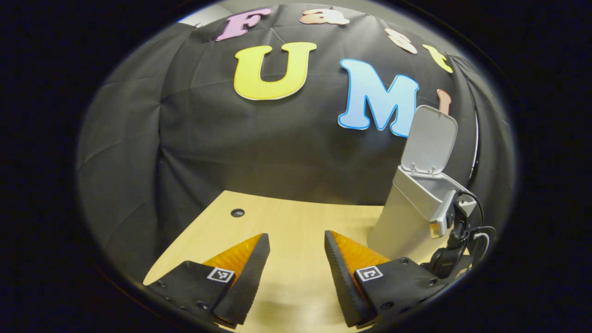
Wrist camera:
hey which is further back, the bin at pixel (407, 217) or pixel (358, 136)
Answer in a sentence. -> Of the pair the bin at pixel (407, 217) and pixel (358, 136), the one farther out is pixel (358, 136).
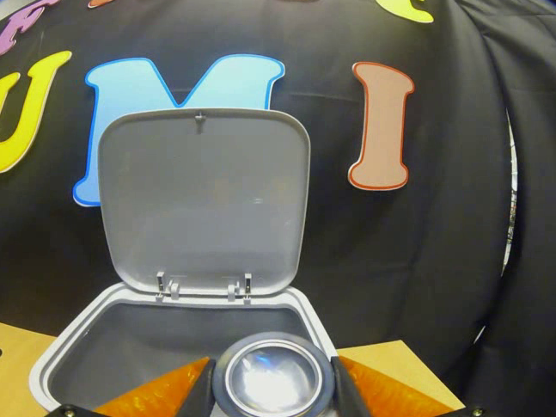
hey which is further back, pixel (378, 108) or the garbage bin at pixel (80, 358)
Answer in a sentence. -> Of the pair pixel (378, 108) and the garbage bin at pixel (80, 358), the one farther out is pixel (378, 108).
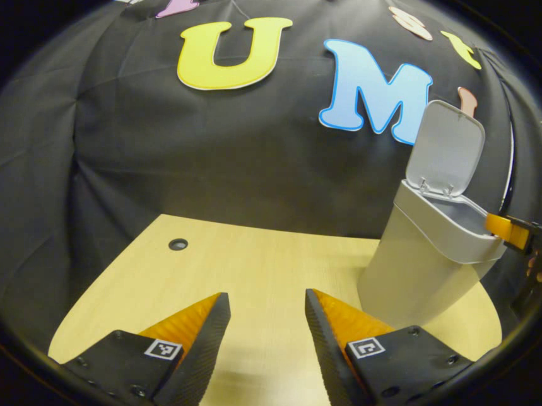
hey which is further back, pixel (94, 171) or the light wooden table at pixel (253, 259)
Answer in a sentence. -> Of the pair pixel (94, 171) and the light wooden table at pixel (253, 259), the one farther out is pixel (94, 171).
